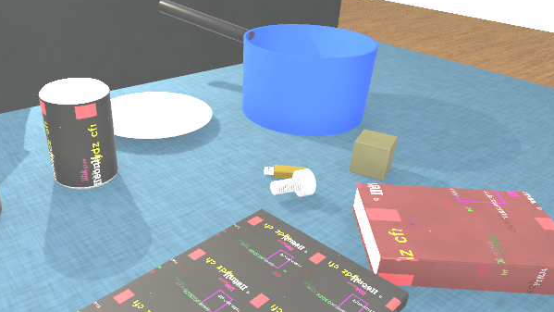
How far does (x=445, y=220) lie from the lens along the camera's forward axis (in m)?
0.466

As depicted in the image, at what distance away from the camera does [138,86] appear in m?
0.822

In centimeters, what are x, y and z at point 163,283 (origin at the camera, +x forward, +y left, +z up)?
(37.5, 9.4, -10.6)

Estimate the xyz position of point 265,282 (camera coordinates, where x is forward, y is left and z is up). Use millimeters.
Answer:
(388, 10, -106)

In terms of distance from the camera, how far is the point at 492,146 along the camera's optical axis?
0.700m

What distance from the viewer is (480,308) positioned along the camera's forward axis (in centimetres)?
40.7

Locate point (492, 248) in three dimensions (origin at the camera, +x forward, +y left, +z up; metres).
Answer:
(0.433, -0.191, -0.083)

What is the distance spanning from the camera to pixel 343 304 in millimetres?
376

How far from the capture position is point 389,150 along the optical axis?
0.568 m

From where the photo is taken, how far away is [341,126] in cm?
69.8

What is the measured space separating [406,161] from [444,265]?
0.244 metres

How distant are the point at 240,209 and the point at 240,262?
0.105 meters

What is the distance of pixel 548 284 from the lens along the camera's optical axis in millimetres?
425

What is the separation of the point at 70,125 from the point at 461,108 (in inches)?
25.02

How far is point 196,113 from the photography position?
0.705 m
